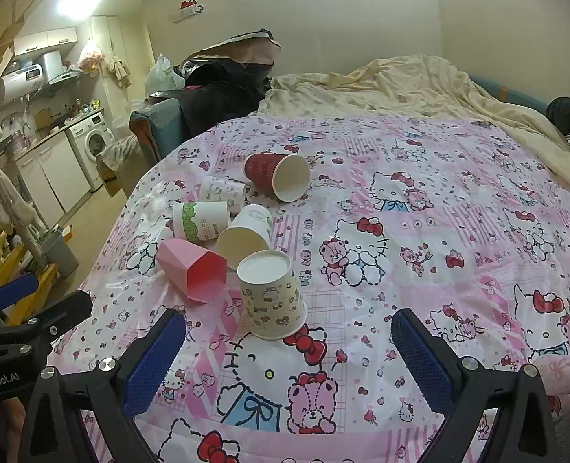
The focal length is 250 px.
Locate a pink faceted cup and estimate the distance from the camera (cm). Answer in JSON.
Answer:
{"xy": [192, 268], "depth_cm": 26.9}

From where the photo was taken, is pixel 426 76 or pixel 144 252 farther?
pixel 426 76

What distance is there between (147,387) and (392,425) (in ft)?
0.624

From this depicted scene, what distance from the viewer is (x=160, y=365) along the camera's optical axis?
79 millimetres

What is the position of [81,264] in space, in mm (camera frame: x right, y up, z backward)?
(-1342, -200, -1237)

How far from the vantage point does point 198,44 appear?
1295 mm

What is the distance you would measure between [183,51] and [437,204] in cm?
181.7

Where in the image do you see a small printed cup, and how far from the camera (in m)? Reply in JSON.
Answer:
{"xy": [222, 191], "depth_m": 0.403}

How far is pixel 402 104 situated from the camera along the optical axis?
3.284 feet

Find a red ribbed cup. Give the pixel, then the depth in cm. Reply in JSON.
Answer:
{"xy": [278, 173], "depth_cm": 41.3}

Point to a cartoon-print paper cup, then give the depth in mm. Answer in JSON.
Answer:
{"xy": [272, 295], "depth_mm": 220}

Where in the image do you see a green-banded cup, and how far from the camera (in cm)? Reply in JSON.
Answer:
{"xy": [200, 220], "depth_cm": 35.1}

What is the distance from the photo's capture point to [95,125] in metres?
2.065

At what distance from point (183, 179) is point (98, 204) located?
6.667ft

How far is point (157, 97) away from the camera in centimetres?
76.9

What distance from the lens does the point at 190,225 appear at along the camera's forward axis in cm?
34.8

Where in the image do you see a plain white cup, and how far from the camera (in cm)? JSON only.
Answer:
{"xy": [245, 234], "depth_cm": 29.6}

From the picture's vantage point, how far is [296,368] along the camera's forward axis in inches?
8.26

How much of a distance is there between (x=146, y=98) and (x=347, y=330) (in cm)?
111.6

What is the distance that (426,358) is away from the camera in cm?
7.1

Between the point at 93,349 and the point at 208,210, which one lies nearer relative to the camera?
the point at 93,349

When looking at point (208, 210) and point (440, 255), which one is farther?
point (208, 210)

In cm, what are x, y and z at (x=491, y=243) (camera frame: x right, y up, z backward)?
(30.7, -1.5, -28.0)
